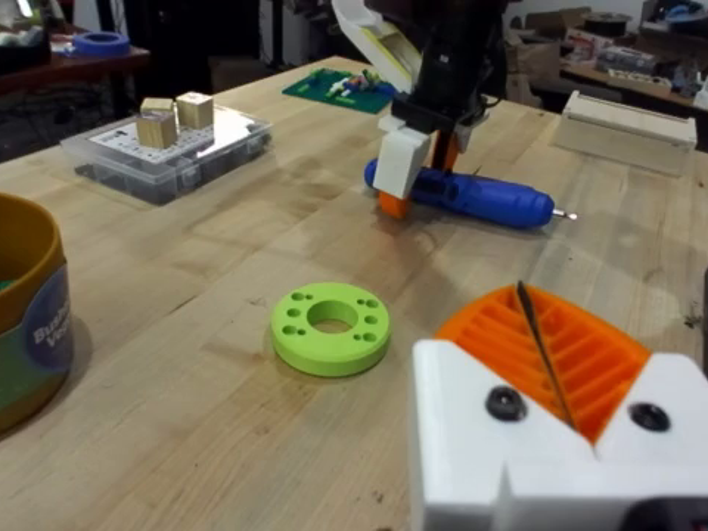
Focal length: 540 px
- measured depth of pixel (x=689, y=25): 1.895 m
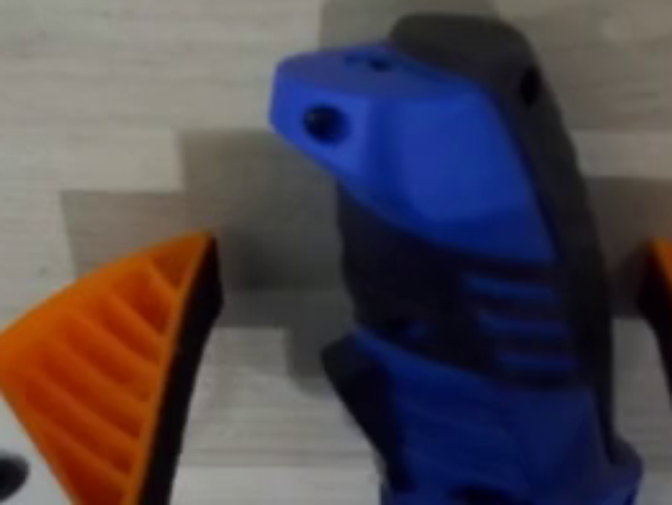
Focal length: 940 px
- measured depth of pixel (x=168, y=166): 0.198 m
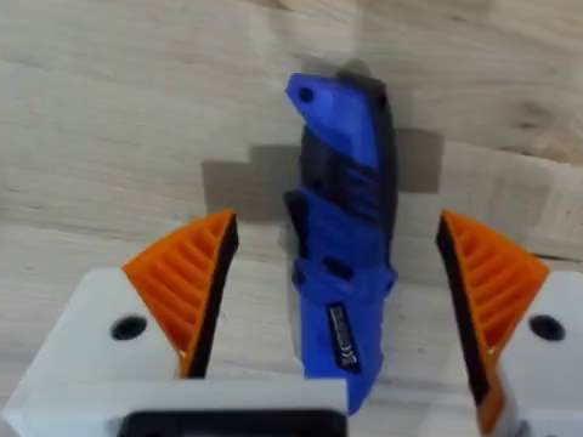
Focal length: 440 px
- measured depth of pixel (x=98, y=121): 0.239 m
